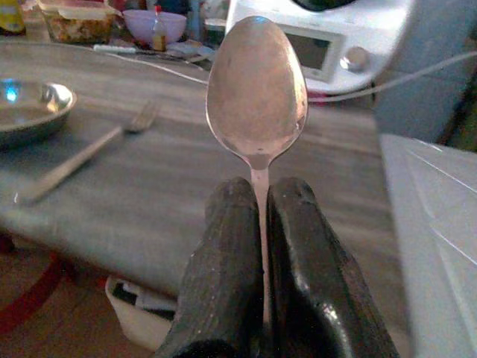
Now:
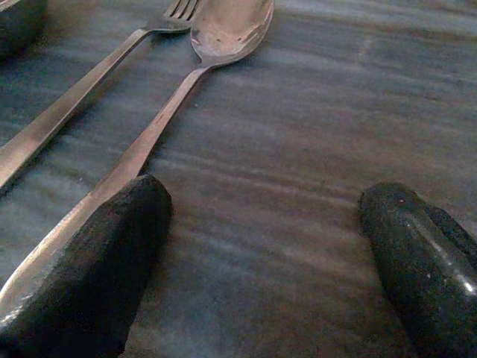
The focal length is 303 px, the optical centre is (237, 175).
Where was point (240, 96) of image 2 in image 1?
[167, 157]
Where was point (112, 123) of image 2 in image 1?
[106, 165]
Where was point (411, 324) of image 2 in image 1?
on the gripper
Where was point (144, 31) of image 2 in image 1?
[120, 129]
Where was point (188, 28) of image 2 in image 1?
[143, 129]
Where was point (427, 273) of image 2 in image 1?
on the gripper
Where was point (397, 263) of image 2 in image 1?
on the gripper
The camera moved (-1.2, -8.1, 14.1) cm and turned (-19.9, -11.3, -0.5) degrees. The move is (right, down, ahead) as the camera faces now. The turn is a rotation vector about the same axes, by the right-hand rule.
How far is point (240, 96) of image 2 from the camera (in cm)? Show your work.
In image 1: (167, 157)
Lens distortion: small
With the camera's turn undone = (167, 157) rotated by (19.9, 11.3, 0.5) degrees = (226, 46)
Disparity in y = 46 − 96 = -50 px
Pixels from centre = 46 − 175 = -129 px
Depth = (focal length × move down − pixels from centre × move ahead) ÷ disparity = (303 × (-8.1) − (-129) × 14.1) ÷ (-50) = (-2454.3 − (-1818.9)) ÷ (-50) = -635.4 ÷ (-50) = 12.7 cm
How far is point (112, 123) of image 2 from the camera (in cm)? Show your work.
In image 1: (106, 165)
Lens distortion: small
With the camera's turn undone = (106, 165) rotated by (19.9, 11.3, 0.5) degrees = (166, 57)
Disparity in y = 57 − 123 = -66 px
Pixels from centre = 57 − 175 = -118 px
Depth = (focal length × move down − pixels from centre × move ahead) ÷ disparity = (303 × (-8.1) − (-118) × 14.1) ÷ (-66) = (-2454.3 − (-1663.8)) ÷ (-66) = -790.5 ÷ (-66) = 12.0 cm
